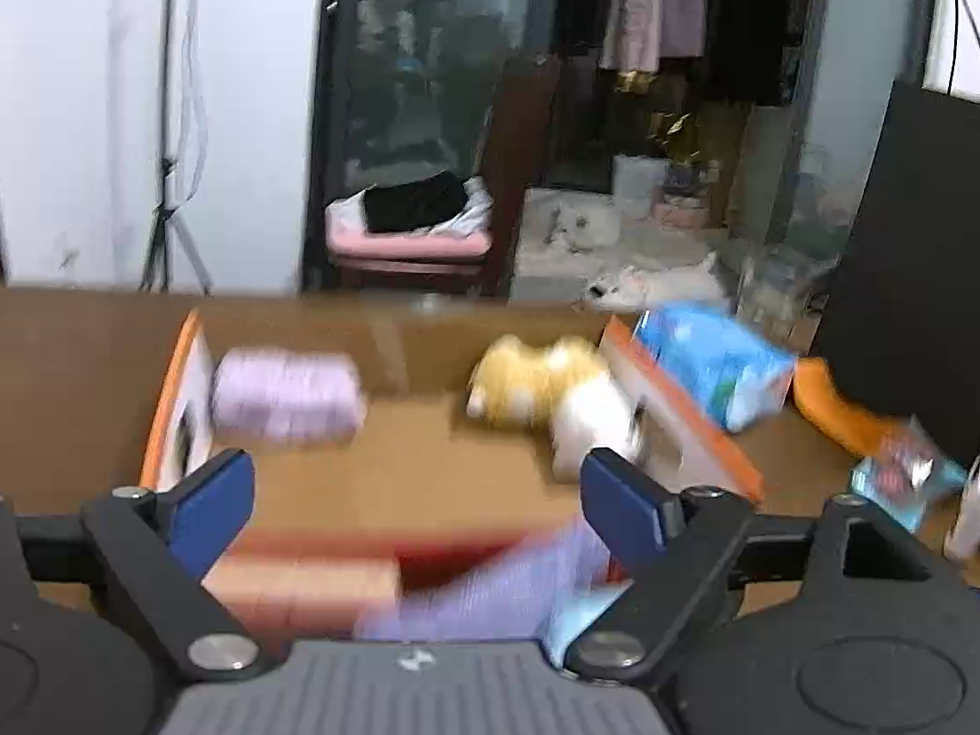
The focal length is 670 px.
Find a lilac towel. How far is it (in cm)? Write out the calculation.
Location: (277, 394)
Edges: (214, 390), (364, 401)
Size in the image = √((364 - 214)² + (401 - 390)²) = 150 px
Actual size ≈ 10.2 cm
Distance from the camera = focal length · actual size / size in the image = 670 · 10.2 / 150 = 45.6 cm
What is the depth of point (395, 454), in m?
0.44
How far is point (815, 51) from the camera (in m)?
1.93
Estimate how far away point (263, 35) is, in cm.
166.3
